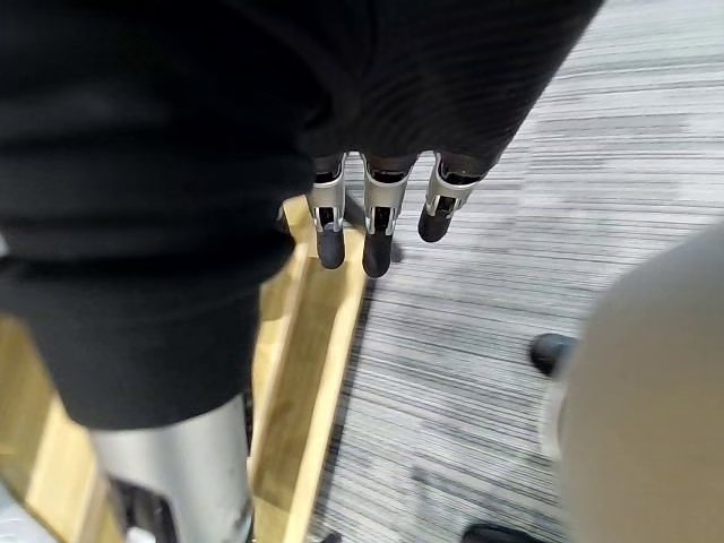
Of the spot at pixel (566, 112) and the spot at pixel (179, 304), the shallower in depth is the spot at pixel (179, 304).
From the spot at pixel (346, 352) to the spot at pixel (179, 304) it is 0.531 m.
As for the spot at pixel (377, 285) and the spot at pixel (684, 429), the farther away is the spot at pixel (377, 285).
